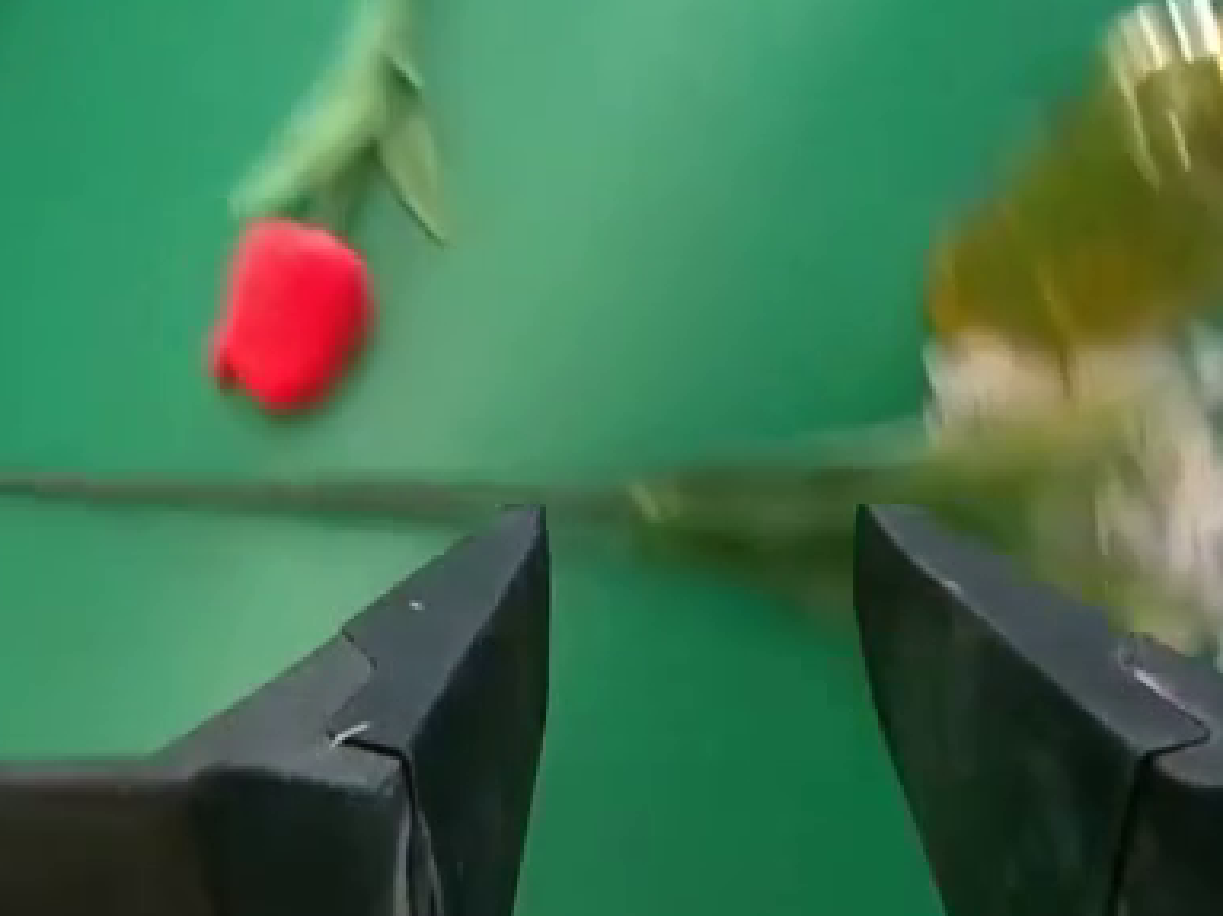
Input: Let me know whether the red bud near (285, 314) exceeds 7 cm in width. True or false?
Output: False.
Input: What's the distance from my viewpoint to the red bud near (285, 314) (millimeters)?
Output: The red bud near (285, 314) has a depth from the camera of 255 mm.
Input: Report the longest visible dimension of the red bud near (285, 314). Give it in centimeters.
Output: The estimated length of the red bud near (285, 314) is 5 cm.
